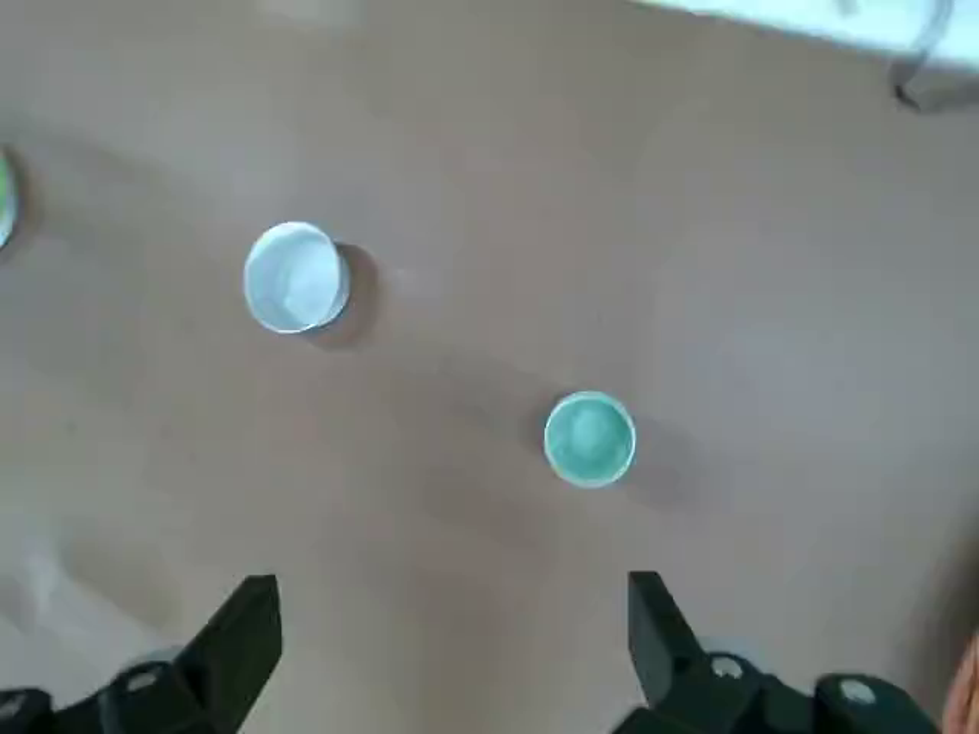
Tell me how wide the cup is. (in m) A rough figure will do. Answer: Around 0.08 metres, I'd say.
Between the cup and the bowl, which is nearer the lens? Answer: That's the cup.
